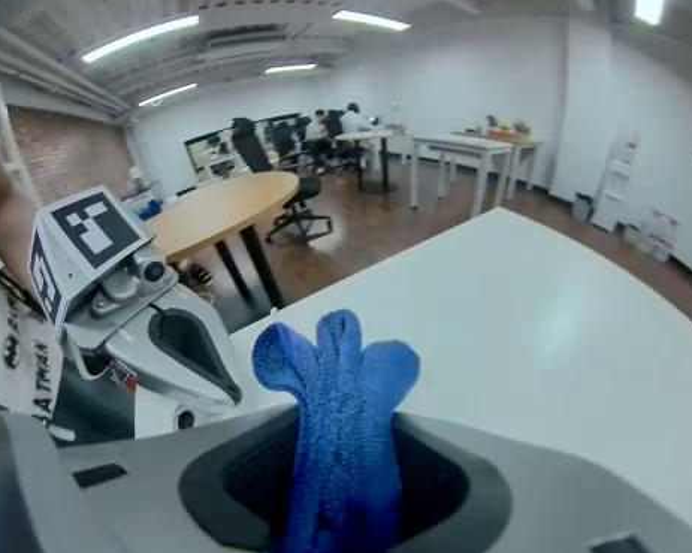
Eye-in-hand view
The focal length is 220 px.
Q: Depth-wise, which is further back, the spot at pixel 233,114 or the blue cloth at 332,360?
A) the blue cloth at 332,360
B) the spot at pixel 233,114
A: B) the spot at pixel 233,114
Q: Which is further off, the spot at pixel 226,171 or the spot at pixel 514,251?
A) the spot at pixel 226,171
B) the spot at pixel 514,251
A: A) the spot at pixel 226,171
Q: What's the distance to the spot at pixel 437,93 from the camera position?
A) 5.41 m
B) 3.10 m
A: B) 3.10 m
Q: Tell me how far into the scene the spot at pixel 180,362 sits, measured from the camera.
A) 0.22 m
B) 0.37 m
C) 0.13 m
D) 0.63 m
A: C) 0.13 m
Q: How long would a straight line from the spot at pixel 226,171 to the spot at pixel 464,419 be?
A) 3.96 m
B) 5.58 m
C) 1.99 m
D) 2.81 m
A: B) 5.58 m
